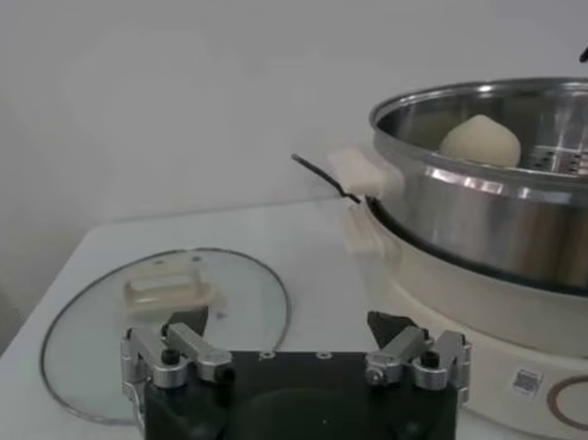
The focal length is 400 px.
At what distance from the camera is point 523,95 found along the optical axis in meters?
0.43

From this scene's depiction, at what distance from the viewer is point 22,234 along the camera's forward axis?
64.1cm

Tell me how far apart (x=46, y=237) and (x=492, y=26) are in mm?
779

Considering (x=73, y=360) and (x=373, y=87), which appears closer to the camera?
(x=73, y=360)

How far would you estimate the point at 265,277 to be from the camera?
0.49m

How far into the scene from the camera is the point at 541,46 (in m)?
0.60

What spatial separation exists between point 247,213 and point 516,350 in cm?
45.0

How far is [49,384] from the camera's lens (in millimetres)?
361

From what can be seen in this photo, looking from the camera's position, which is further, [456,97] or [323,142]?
[323,142]

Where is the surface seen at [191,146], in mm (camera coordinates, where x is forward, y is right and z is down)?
(611, -163, -116)

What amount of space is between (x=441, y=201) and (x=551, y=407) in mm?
166

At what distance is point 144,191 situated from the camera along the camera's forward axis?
63.6 centimetres

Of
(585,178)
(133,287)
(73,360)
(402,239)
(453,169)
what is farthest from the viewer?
(133,287)

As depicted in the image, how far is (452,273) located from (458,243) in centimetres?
2.4

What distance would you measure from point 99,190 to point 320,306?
418mm

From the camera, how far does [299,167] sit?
649 mm

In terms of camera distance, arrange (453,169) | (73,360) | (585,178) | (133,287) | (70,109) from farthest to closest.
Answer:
(70,109)
(133,287)
(73,360)
(453,169)
(585,178)

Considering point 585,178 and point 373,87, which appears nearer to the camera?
point 585,178

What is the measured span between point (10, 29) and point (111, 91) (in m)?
0.15

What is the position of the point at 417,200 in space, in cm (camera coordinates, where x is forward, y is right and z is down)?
(28.2, 8.6, -1.4)

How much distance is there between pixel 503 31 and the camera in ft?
1.92

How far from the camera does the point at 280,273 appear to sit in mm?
502

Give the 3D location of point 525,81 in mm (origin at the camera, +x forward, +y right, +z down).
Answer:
(430, 243, -146)
